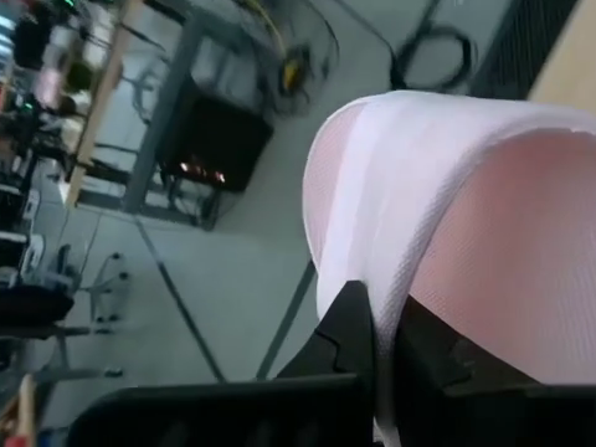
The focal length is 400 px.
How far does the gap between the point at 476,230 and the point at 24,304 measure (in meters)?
3.798

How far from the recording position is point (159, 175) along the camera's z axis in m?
2.633

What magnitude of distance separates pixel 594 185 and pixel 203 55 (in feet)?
8.719

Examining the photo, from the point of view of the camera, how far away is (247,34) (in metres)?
2.418

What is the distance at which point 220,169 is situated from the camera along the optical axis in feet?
7.778

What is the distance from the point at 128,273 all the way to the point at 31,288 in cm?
69.1

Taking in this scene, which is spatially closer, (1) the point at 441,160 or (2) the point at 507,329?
(1) the point at 441,160

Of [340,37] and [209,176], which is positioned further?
[209,176]

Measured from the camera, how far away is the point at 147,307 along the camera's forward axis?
10.709ft

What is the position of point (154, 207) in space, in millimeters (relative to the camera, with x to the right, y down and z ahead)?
(-867, -94, 2558)

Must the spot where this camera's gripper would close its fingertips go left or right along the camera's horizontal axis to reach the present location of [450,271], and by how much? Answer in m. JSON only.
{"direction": "right", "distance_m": 0.036}

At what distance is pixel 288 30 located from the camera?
95.86 inches

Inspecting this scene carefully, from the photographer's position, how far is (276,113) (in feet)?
7.789

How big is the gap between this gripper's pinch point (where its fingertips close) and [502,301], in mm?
67

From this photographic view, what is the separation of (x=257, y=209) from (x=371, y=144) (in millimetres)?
2224

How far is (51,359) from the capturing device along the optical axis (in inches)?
138.71

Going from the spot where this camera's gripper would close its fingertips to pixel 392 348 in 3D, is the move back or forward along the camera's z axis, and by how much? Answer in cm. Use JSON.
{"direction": "back", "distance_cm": 2.6}

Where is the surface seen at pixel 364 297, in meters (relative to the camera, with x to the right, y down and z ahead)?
(0.016, 0.018, 0.094)

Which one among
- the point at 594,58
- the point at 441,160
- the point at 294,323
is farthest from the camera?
the point at 294,323

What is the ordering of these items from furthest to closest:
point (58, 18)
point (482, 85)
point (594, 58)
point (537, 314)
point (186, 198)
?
point (186, 198), point (58, 18), point (482, 85), point (594, 58), point (537, 314)

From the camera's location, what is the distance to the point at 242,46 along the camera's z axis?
8.123 ft

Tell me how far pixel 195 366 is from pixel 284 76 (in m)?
1.819

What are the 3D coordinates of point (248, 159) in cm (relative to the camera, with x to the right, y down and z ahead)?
(-28.0, -37.5, 241.0)

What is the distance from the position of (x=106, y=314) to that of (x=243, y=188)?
87.70 inches

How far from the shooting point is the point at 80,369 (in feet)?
10.363

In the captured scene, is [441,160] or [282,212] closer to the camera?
[441,160]

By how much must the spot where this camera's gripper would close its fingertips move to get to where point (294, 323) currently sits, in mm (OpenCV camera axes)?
(-32, 454, 1807)
